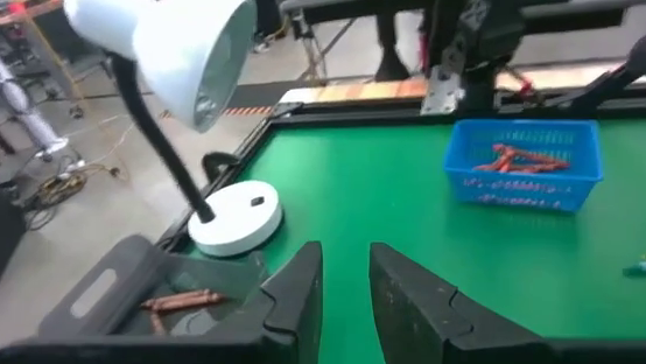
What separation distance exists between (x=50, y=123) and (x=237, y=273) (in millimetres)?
4528

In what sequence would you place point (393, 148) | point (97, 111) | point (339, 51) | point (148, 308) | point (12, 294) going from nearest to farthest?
point (148, 308)
point (393, 148)
point (12, 294)
point (339, 51)
point (97, 111)

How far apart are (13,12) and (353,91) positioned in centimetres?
402.0

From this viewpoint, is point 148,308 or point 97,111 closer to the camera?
point 148,308

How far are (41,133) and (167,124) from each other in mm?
1037

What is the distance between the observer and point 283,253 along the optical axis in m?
0.46

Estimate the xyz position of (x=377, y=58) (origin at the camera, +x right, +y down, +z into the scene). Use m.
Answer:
(0.446, -1.018, 3.173)

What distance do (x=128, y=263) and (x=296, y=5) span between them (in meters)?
0.78

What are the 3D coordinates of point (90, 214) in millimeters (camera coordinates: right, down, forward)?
(-1484, 204, 2348)

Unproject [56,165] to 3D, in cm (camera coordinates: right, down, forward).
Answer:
(-217.6, -13.8, 300.2)

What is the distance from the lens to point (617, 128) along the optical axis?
51.4 centimetres

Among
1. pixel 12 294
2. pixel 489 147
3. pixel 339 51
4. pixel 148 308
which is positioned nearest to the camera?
pixel 148 308

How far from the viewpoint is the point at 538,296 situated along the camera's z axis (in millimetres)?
348

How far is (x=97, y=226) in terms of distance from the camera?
2.21 meters

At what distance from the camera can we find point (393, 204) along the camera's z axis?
492 millimetres

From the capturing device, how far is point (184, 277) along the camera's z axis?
0.43m

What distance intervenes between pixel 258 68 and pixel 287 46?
2.059 feet

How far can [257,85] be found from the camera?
11.250 feet

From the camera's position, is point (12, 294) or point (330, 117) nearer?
point (330, 117)

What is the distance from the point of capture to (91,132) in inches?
137.10

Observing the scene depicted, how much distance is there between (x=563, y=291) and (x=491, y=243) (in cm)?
8.1

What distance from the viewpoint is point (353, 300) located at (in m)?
0.39
